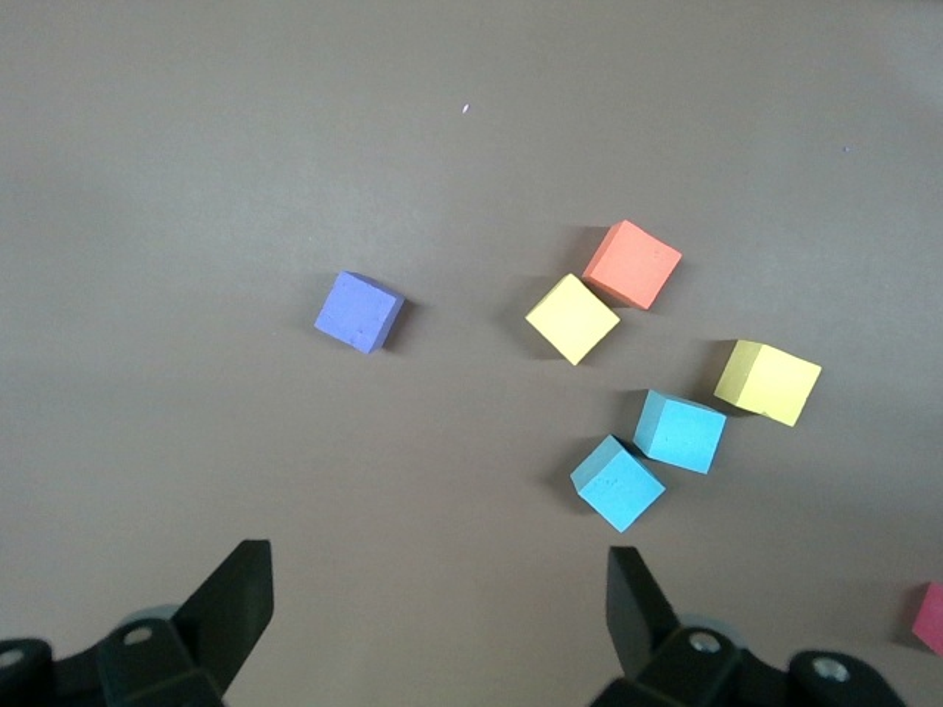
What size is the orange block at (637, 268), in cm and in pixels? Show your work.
Physical span: about 6.9 cm
Edges: (599, 246), (664, 284)
Span in pixels = sqrt((664 - 599)^2 + (284 - 246)^2) = 75 px
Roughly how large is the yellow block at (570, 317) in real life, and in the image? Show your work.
Physical span: about 6.5 cm
Edges: (547, 295), (597, 343)
Span in pixels = sqrt((597 - 547)^2 + (343 - 295)^2) = 69 px
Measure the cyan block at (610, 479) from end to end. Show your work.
Physical span: about 7.2 cm
Edges: (588, 458), (643, 510)
Span in pixels = sqrt((643 - 588)^2 + (510 - 458)^2) = 76 px
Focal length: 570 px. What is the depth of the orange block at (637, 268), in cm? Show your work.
Depth = focal length * physical span / span in pixels = 570 * 6.9 / 75 = 52.4 cm
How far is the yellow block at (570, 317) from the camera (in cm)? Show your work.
Depth = focal length * physical span / span in pixels = 570 * 6.5 / 69 = 53.7 cm
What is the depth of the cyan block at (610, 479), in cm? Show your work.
Depth = focal length * physical span / span in pixels = 570 * 7.2 / 76 = 54.0 cm
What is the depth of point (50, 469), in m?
0.64
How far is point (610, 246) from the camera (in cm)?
52.3
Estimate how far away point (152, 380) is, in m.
0.62
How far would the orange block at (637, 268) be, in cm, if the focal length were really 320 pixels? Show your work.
Depth = focal length * physical span / span in pixels = 320 * 6.9 / 75 = 29.4 cm
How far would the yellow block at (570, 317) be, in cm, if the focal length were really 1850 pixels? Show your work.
Depth = focal length * physical span / span in pixels = 1850 * 6.5 / 69 = 174.3 cm
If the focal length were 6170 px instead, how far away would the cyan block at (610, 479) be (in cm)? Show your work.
Depth = focal length * physical span / span in pixels = 6170 * 7.2 / 76 = 584.5 cm
